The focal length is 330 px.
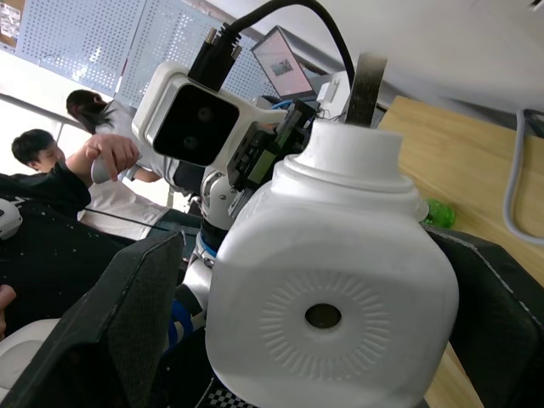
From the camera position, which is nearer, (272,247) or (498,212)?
(272,247)

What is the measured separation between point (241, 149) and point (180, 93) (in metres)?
0.043

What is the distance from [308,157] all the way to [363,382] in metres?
0.058

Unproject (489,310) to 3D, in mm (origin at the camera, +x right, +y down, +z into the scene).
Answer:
(45, 22, 70)

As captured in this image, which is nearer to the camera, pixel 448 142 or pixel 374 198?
pixel 374 198

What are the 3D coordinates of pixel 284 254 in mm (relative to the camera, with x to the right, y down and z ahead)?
(2, 11, 73)

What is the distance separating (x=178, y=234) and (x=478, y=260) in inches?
2.87

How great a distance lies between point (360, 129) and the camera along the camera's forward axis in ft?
0.242

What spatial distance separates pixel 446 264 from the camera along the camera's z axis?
2.91 inches

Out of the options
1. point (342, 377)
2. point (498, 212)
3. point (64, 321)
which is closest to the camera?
point (64, 321)

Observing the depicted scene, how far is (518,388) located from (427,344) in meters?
0.018

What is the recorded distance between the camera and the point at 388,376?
82mm

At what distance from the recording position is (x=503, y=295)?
0.065 m

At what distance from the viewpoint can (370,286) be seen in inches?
2.96

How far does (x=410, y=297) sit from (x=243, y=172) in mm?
120

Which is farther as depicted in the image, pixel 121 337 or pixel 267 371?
pixel 267 371

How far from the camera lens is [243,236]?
0.076m

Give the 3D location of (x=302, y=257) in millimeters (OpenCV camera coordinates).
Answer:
(6, 12, 73)

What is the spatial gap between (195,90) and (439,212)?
0.337 metres

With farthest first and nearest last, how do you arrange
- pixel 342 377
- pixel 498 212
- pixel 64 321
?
pixel 498 212 → pixel 342 377 → pixel 64 321

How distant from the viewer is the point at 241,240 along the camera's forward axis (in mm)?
76

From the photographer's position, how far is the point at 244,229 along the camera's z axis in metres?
0.076

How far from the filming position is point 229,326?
0.082 m
